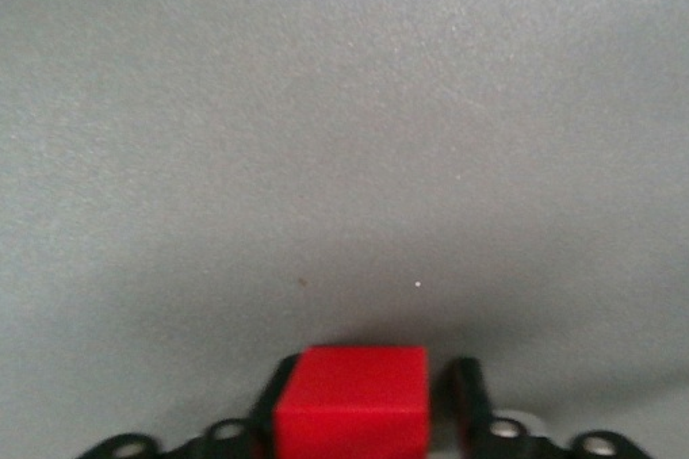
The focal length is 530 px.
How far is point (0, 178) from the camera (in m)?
0.144
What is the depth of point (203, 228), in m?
0.145
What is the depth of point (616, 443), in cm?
10.6
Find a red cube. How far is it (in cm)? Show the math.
Pixel: (351, 413)
Endpoints: (275, 439), (427, 439)
Size in the image = 427 − 275 = 152 px
Real size ≈ 3.4 cm
Distance = focal length × real size / size in the image = 530 × 3.4 / 152 = 11.9 cm
